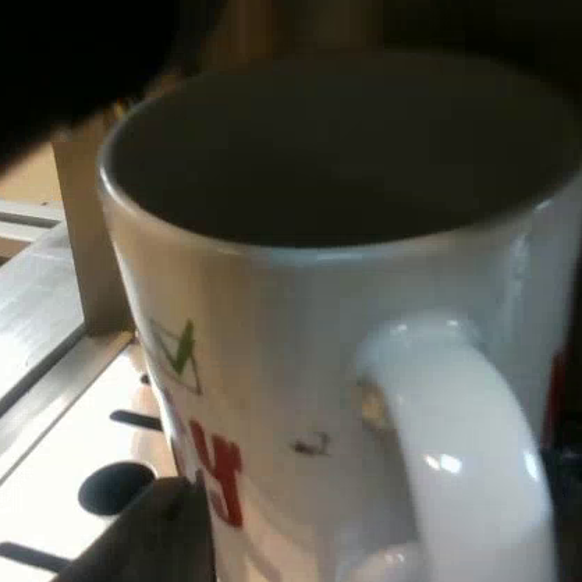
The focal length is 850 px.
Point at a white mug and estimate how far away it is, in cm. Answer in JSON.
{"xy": [347, 230], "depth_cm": 19.7}
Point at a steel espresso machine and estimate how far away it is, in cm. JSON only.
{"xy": [35, 543], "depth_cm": 20.7}
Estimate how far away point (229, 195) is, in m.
0.183
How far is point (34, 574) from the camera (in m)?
0.199
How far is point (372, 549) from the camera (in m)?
0.156
